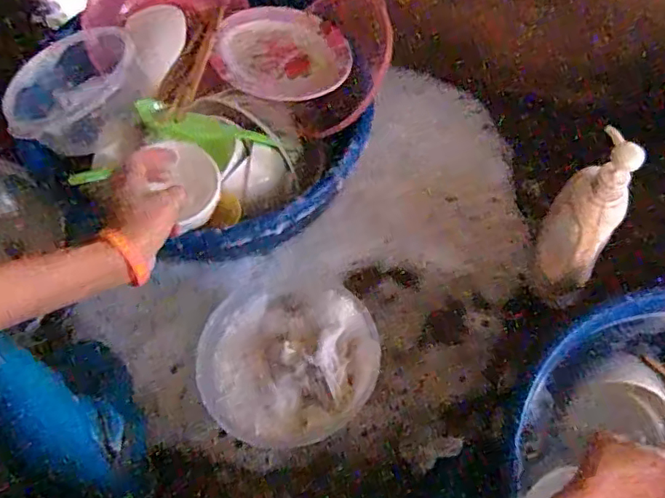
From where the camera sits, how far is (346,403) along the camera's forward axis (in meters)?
0.632

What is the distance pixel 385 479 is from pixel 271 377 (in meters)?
0.180

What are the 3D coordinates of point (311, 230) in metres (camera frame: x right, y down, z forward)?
(-0.028, -0.024, 0.814)

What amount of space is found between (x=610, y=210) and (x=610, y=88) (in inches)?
11.96

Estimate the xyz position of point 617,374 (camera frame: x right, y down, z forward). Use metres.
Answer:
(0.325, 0.142, 0.588)

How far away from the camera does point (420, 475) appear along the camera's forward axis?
61.7 cm

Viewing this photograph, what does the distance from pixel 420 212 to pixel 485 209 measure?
9.7cm

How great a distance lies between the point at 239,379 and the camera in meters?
0.665

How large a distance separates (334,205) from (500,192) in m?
0.251

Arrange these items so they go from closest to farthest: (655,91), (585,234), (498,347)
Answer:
1. (585,234)
2. (498,347)
3. (655,91)

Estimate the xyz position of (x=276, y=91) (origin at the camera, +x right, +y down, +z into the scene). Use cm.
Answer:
(-7.2, -21.2, 78.9)

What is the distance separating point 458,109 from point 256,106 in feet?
1.067

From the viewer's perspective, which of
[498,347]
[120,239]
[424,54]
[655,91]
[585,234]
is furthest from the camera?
[424,54]

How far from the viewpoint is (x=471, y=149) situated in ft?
2.819

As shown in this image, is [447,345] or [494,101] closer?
[447,345]

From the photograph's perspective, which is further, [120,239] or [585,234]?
[585,234]

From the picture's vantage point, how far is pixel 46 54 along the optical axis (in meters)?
0.793

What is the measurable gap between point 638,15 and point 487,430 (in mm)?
610

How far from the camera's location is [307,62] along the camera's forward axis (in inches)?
31.23

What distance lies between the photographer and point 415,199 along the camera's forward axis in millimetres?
831

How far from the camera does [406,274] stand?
0.782 meters

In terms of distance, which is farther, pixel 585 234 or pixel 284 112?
pixel 284 112

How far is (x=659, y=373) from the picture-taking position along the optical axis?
59.1cm
